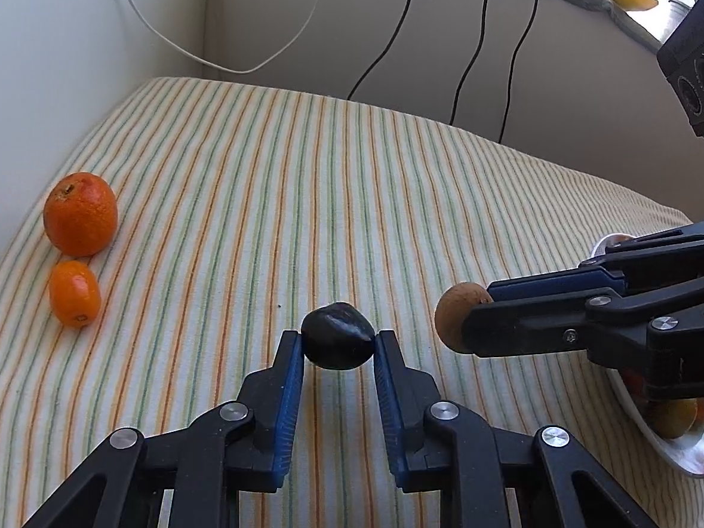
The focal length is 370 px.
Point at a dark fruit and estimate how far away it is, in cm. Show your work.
Pixel: (337, 335)
Edges: (301, 336), (375, 336)
Size in pixels = 375 - 301 = 74 px
Real size ~ 2.5 cm
Distance from the camera = focal length * real size / size in pixels = 370 * 2.5 / 74 = 12.5 cm
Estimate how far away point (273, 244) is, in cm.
17.4
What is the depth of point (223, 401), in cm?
12.2
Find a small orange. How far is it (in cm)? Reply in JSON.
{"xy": [74, 292], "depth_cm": 11.6}
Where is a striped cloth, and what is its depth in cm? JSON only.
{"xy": [286, 185], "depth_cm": 20.2}
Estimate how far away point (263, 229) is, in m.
0.179
